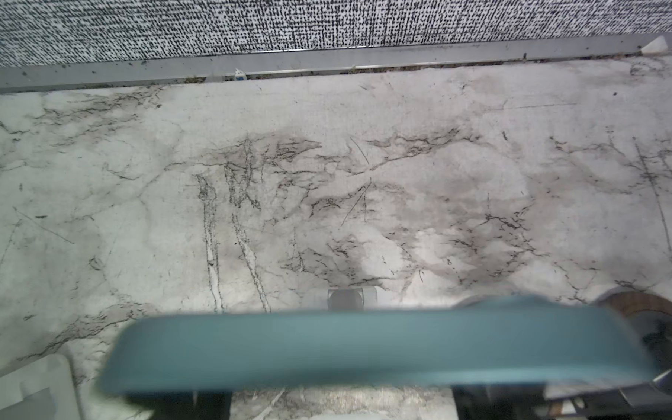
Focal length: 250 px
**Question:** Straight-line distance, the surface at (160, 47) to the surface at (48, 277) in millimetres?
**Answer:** 214 mm

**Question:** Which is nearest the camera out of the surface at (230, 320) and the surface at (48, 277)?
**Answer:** The surface at (230, 320)

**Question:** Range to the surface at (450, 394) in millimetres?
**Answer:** 176 mm

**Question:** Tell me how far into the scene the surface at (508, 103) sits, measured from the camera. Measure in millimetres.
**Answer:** 224 mm

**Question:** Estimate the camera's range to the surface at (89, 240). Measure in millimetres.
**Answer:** 209 mm

